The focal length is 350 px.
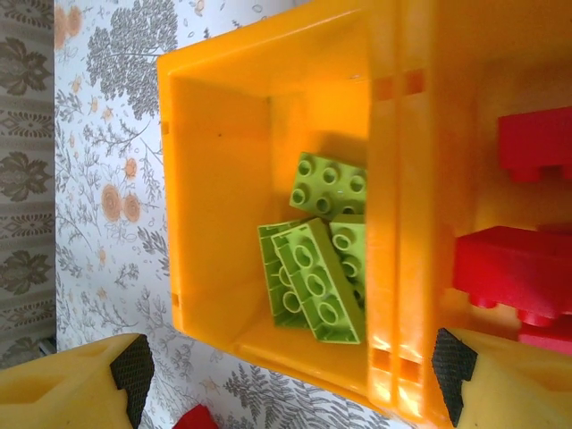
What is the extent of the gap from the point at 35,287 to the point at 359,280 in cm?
53.8

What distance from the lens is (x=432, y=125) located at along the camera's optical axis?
10.0cm

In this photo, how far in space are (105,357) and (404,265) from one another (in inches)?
3.31

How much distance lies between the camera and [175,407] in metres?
0.336

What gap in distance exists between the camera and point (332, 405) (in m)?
0.227

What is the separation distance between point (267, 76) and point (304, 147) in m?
0.052

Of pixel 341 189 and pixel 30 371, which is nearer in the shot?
pixel 30 371

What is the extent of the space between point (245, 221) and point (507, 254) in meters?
0.141

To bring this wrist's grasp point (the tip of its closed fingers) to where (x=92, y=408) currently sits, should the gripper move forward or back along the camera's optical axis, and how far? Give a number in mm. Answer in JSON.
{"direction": "back", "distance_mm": 26}

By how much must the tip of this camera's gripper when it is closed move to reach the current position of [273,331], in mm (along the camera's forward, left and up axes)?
(116, 10, -35)

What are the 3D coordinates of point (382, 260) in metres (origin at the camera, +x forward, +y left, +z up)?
(0.113, -0.031, -0.015)

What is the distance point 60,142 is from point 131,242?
18.7cm

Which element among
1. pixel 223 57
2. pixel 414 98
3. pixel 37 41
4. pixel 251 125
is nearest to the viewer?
pixel 414 98

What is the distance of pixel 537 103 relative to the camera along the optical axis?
0.145 m

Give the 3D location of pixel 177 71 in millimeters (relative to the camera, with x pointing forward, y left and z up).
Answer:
(163, 52, 67)

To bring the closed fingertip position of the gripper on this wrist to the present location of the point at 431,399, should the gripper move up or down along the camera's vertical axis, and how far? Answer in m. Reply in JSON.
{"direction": "down", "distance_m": 0.024}

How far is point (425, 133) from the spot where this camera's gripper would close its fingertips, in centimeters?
7.1

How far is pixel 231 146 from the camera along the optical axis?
20.1cm

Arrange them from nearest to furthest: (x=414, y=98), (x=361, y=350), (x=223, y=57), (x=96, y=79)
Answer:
(x=414, y=98) → (x=223, y=57) → (x=361, y=350) → (x=96, y=79)

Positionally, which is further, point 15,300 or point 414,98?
point 15,300

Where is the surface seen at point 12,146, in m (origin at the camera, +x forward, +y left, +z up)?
(0.454, 0.363, 0.090)

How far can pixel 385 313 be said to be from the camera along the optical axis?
114 millimetres

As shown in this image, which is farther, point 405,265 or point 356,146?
point 356,146

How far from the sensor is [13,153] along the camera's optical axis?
1.498 feet

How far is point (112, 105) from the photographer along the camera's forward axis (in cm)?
34.8

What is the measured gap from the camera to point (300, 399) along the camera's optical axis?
0.242m

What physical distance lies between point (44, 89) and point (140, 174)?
269 millimetres
